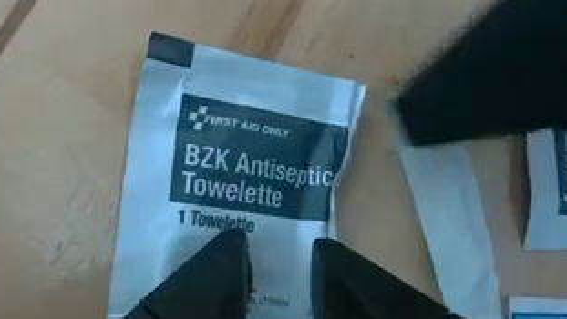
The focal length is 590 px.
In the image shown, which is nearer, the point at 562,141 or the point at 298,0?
the point at 298,0

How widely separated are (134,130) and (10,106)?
2.2cm

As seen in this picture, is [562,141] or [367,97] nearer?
[367,97]

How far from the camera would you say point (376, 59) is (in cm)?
14.0

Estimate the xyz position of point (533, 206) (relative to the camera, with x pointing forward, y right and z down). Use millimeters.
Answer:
(163, 64, 12)

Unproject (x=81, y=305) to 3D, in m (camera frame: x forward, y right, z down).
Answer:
(0.098, -0.035, 0.025)

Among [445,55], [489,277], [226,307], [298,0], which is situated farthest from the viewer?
[489,277]

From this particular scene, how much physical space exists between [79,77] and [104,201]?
0.023 metres

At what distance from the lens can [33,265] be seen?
3.72 inches

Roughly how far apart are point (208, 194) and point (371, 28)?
60 mm

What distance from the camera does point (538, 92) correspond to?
0.100 meters

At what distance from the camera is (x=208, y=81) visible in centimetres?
11.1

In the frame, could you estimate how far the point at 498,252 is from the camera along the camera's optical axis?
6.10 inches

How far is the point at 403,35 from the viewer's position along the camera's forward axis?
5.76 inches

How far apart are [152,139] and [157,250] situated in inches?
0.79

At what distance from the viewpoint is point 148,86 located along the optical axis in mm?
107

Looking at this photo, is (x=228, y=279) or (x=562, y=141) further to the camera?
(x=562, y=141)

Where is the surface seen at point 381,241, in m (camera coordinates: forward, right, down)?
(0.135, 0.021, 0.018)

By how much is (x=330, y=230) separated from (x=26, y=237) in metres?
0.059

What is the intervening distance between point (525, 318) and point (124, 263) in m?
0.107

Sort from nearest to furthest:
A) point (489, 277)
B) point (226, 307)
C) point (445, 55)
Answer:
point (226, 307), point (445, 55), point (489, 277)

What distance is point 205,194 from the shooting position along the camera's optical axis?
0.108 m

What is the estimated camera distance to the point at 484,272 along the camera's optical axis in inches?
5.95
